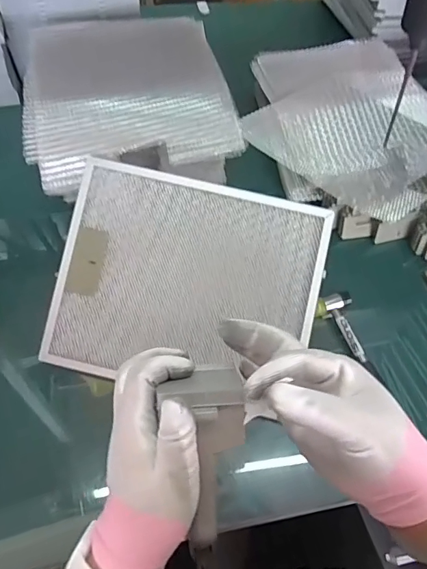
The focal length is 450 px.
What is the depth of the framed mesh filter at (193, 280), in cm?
58.9
